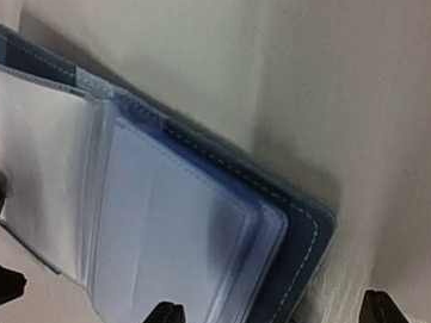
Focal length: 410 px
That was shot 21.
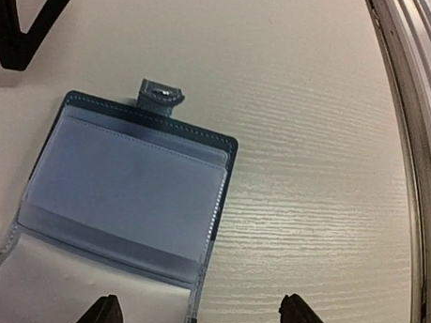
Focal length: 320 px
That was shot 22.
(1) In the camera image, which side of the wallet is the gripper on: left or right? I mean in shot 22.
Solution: right
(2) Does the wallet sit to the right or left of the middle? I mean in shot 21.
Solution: left
